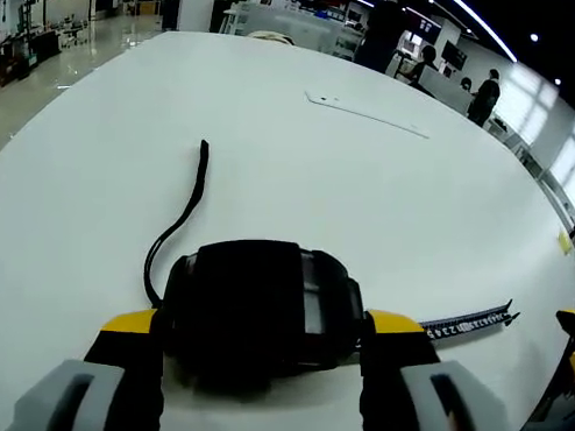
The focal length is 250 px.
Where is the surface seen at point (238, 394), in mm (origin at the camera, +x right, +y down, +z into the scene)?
(-26, 100, 108)

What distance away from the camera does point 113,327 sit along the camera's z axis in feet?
0.245

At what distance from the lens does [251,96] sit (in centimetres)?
34.7

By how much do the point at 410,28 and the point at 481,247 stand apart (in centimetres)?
363.6

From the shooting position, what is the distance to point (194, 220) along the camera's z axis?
0.176 meters

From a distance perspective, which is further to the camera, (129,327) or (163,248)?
(163,248)

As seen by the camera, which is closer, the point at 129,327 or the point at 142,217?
the point at 129,327

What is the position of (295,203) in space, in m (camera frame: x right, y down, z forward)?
(0.007, -0.011, 0.217)

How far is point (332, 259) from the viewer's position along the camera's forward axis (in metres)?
0.090

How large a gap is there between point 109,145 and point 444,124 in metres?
0.860

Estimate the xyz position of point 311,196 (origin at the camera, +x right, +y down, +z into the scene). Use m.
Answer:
(0.022, -0.018, 0.229)

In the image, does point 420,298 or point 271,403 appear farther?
point 420,298

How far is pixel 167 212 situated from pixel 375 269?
17.4 centimetres

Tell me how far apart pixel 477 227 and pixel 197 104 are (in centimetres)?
44.7

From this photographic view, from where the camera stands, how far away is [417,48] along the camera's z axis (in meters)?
2.550

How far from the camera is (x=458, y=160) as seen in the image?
1.479ft

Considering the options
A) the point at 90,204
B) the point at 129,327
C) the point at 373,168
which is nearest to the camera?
the point at 129,327

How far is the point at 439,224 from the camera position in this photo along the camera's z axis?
26.2cm

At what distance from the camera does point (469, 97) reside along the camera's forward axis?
1518 millimetres

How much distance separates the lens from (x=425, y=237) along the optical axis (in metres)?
0.237

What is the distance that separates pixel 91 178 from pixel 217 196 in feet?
0.405

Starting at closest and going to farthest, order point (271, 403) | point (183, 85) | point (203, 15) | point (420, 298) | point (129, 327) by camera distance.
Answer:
point (129, 327) < point (271, 403) < point (420, 298) < point (183, 85) < point (203, 15)

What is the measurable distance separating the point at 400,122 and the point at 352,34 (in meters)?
2.901
